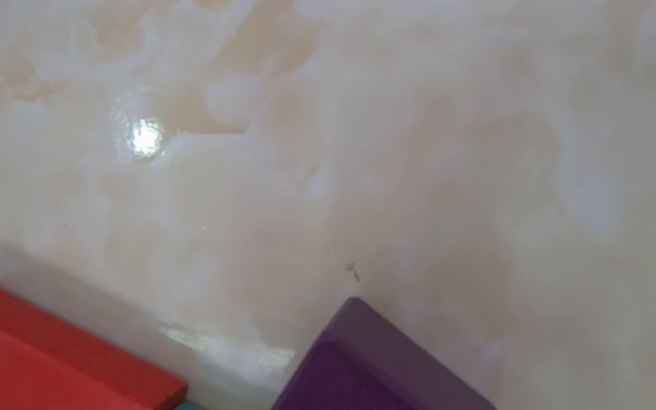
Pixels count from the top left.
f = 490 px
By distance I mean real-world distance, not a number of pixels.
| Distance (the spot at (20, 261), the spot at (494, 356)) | 12.3 centimeters |
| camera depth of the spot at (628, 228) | 10.0 centimeters |
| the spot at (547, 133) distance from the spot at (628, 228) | 2.6 centimeters |
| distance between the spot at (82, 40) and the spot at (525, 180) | 10.9 centimeters |
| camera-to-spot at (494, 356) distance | 10.7 centimeters |
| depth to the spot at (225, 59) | 12.0 centimeters |
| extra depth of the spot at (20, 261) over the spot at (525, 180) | 3.0 centimeters |
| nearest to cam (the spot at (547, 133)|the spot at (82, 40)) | the spot at (547, 133) |
